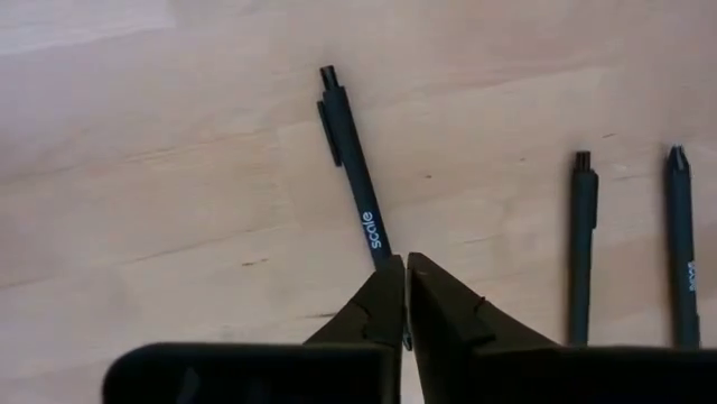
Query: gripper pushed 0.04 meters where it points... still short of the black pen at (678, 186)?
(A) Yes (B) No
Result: A
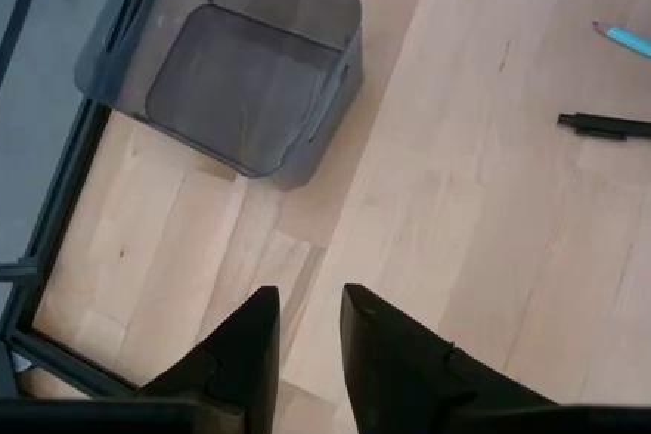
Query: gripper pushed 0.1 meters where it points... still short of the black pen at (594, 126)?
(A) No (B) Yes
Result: B
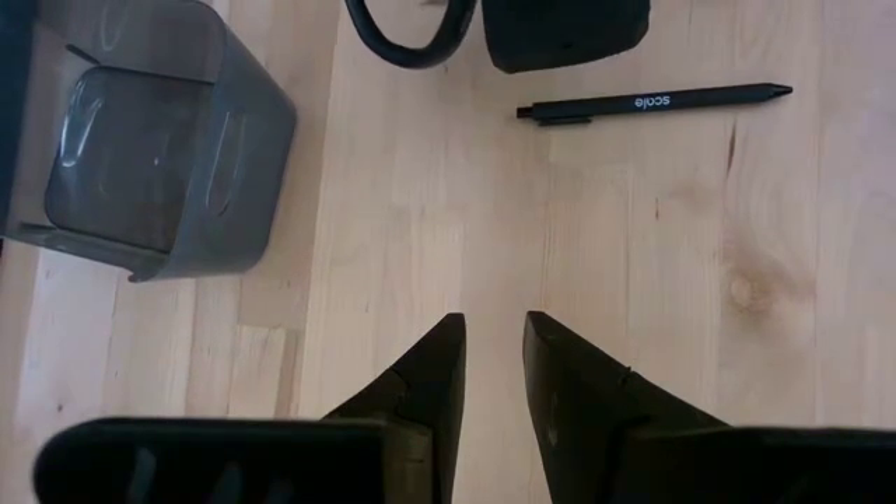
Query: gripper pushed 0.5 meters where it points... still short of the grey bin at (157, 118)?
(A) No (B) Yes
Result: A
